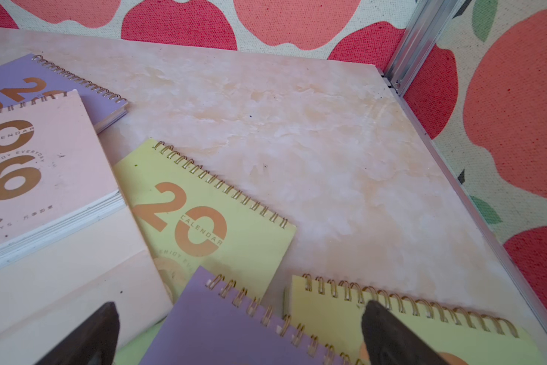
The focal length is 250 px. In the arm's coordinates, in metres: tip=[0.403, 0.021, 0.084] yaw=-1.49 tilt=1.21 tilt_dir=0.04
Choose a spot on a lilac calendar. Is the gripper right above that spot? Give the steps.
Lilac calendar: pixel (222, 355)
Going straight down, the gripper lands at: (230, 345)
Offset right in the image: about -0.003 m
Offset up in the image: about -0.004 m
Image right, in the arm's axes = (cos(yaw), sin(yaw)) = (cos(-1.49), sin(-1.49)) = (0.081, -0.997)
Image up, in the arm's axes = (-sin(yaw), cos(yaw)) = (0.997, 0.081)
Move = offset right * image right + offset up * image up = -0.003 * (0.081, -0.997) + (-0.004) * (0.997, 0.081) = (-0.004, 0.003) m
New position = tip + move = (0.403, 0.021) + (-0.004, 0.003) = (0.399, 0.024) m
Length of the move = sqrt((-0.004)^2 + 0.003^2) = 0.005 m
Lined up (within 0.02 m)? 0.005 < 0.02, so yes
